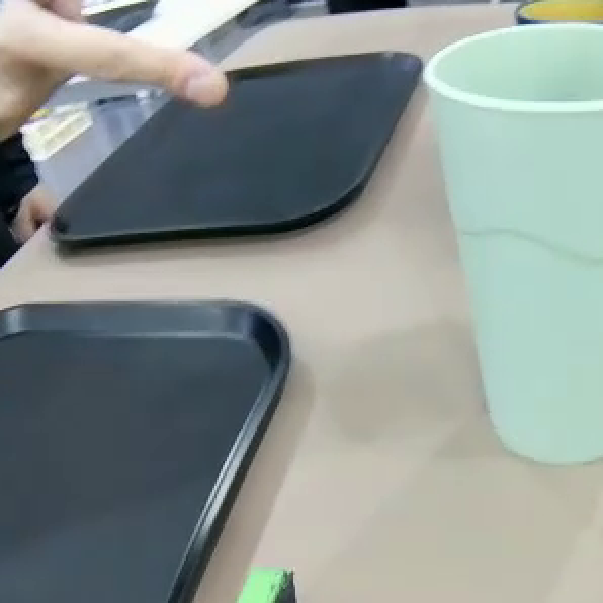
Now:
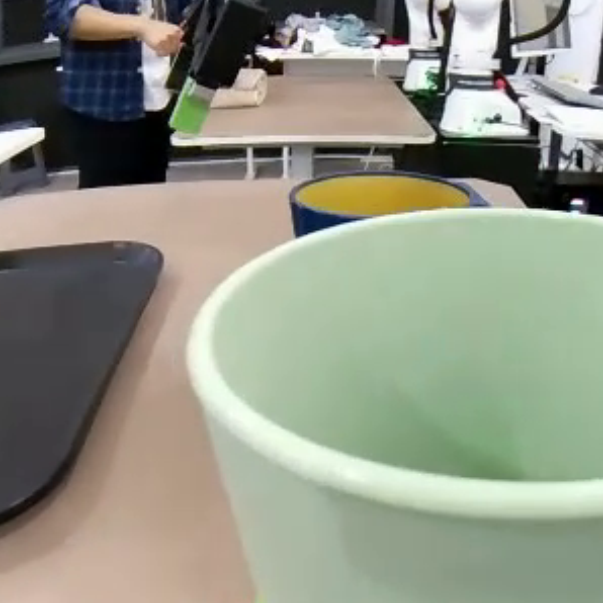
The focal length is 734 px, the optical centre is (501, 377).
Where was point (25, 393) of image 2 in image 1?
[320, 150]
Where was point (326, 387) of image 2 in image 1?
[511, 83]
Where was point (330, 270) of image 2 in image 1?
[512, 33]
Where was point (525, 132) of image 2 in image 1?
out of view
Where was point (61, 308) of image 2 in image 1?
[341, 98]
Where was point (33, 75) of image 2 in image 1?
out of view
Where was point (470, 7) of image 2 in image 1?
out of view
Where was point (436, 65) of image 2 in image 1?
out of view
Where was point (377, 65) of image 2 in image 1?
out of view
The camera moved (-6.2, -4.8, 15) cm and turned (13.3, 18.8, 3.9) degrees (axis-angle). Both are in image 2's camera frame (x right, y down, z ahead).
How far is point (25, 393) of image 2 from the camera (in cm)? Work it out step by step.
In image 1: (320, 150)
Lens distortion: too large to triangulate
Depth ≈ 34.0 cm
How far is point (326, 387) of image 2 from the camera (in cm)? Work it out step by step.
In image 1: (511, 83)
Lens distortion: too large to triangulate
Depth ≈ 11.9 cm
